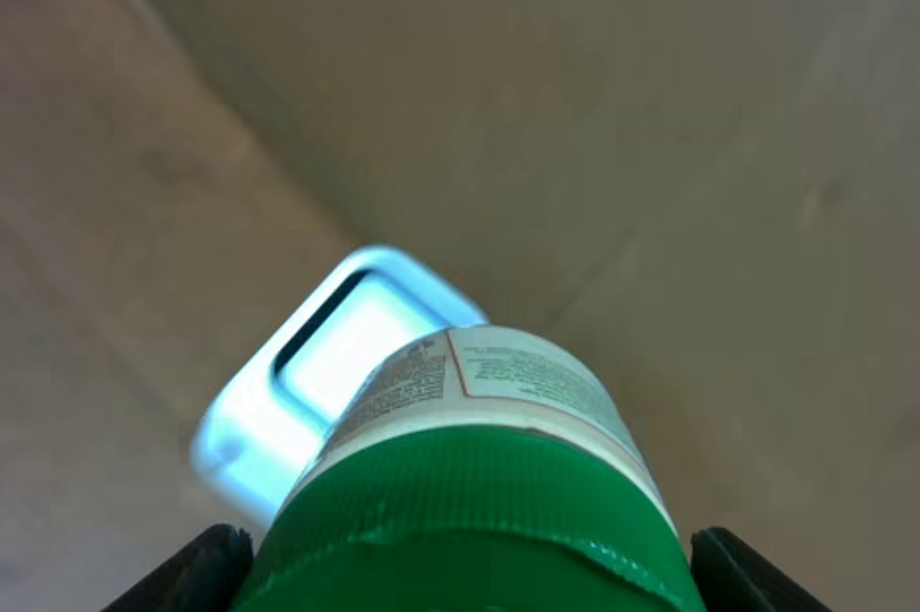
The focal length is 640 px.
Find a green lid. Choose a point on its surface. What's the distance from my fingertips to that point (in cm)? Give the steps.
Where the fingertips would meet: pixel (483, 563), depth ≈ 9.5 cm
Green lid: pixel (471, 560), depth ≈ 6.9 cm
Forward = object depth - fingertip depth = 6.9 - 9.5 = -2.6 cm
Right of the fingertips ≈ -0.1 cm
Down from the fingertips ≈ -1.0 cm
Straight-line distance = sqrt(forward^2 + right^2 + down^2) = sqrt((-2.6)^2 + (-0.1)^2 + (-1.0)^2) = 2.8 cm
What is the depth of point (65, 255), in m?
0.348
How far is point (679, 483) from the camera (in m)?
0.369
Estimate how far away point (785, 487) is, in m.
0.325
